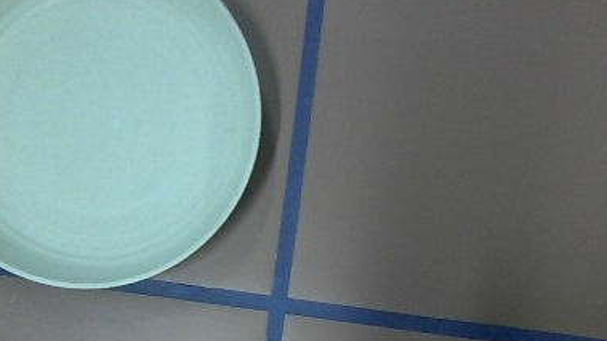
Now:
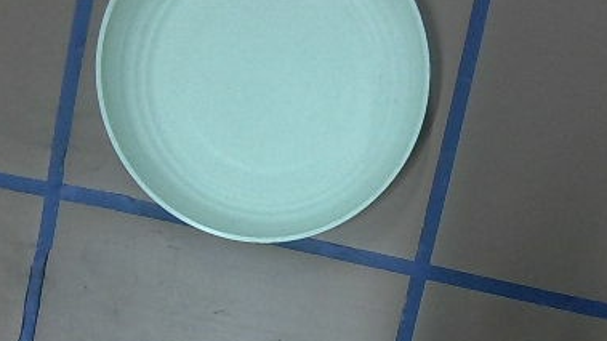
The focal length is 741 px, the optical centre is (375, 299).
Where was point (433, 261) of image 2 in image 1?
[291, 294]
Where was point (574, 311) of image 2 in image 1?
[445, 334]
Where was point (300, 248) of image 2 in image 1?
[144, 291]
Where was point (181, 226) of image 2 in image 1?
[14, 278]
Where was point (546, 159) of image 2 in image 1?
[399, 177]
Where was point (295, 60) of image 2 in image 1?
[125, 95]
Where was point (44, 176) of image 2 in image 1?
out of view
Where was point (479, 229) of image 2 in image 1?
[336, 256]
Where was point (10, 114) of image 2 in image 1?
out of view
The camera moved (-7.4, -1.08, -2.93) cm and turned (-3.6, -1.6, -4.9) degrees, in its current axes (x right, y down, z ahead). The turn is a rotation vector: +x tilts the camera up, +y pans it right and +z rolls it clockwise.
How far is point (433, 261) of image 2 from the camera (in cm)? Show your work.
In image 1: (291, 294)
Lens distortion: small
Without the rotation = (291, 294) rotated by (3.6, 1.6, 4.9) degrees = (314, 241)
Parallax in x = 314 - 433 = -119 px
Pixels from centre = 314 - 375 = -61 px
Depth = (focal length × move right - pixels from centre × move ahead) / parallax = (741 × (-7.4) - (-61) × (-2.93)) / (-119) = (-5483.4 - 178.73) / (-119) = -5662.13 / (-119) = 47.6 cm
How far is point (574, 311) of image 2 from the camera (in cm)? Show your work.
In image 1: (445, 334)
Lens distortion: small
Without the rotation = (445, 334) rotated by (3.6, 1.6, 4.9) degrees = (465, 294)
Parallax in x = 465 - 574 = -109 px
Pixels from centre = 465 - 375 = 90 px
Depth = (focal length × move right - pixels from centre × move ahead) / parallax = (741 × (-7.4) - 90 × (-2.93)) / (-109) = (-5483.4 - (-263.7)) / (-109) = -5219.7 / (-109) = 47.9 cm
